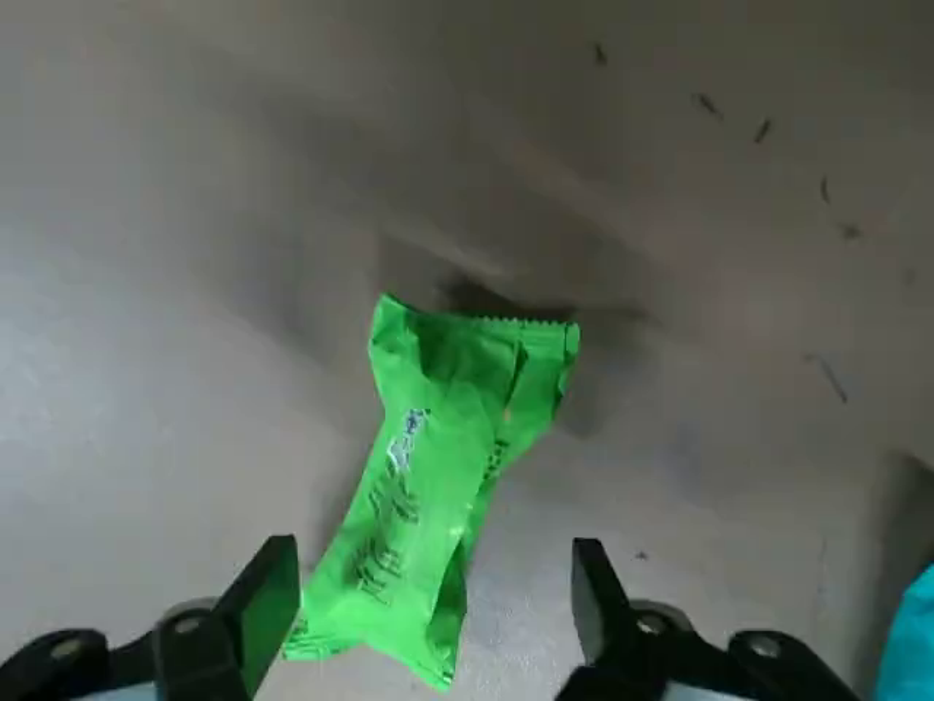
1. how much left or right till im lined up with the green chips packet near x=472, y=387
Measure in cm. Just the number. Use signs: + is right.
+0.9
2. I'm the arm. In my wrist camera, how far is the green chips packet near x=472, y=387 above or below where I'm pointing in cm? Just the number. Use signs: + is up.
+4.6
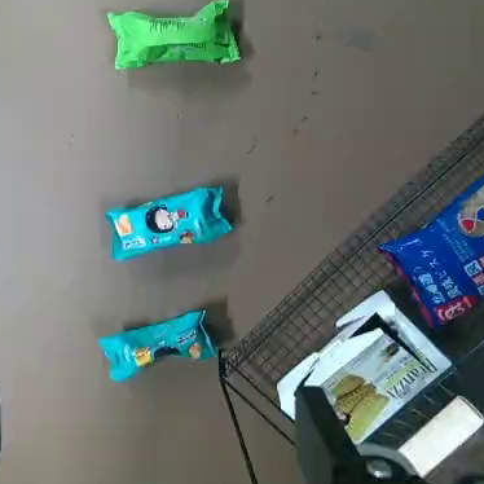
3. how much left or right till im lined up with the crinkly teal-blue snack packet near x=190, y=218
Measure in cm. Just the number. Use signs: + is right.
+1.9
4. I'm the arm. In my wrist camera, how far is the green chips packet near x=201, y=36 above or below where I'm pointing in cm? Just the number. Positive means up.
+18.3
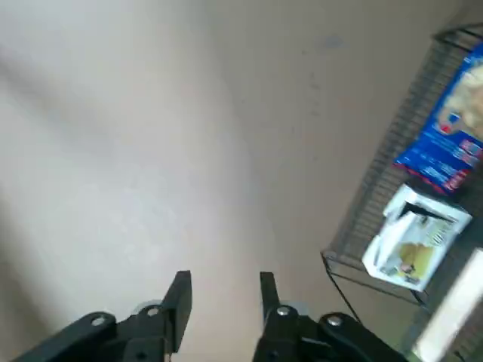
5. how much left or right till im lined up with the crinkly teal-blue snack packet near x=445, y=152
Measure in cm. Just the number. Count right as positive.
+30.2
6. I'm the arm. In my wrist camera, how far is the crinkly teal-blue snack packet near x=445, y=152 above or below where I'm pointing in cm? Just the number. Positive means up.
+6.6
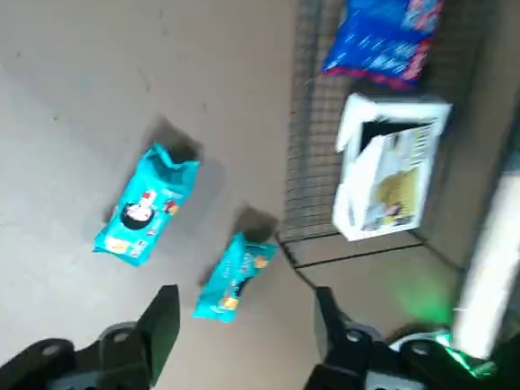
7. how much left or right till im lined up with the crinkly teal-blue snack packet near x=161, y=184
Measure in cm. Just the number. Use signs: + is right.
-8.9
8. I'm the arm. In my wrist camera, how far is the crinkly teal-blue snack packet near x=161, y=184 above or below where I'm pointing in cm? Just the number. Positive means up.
+2.8
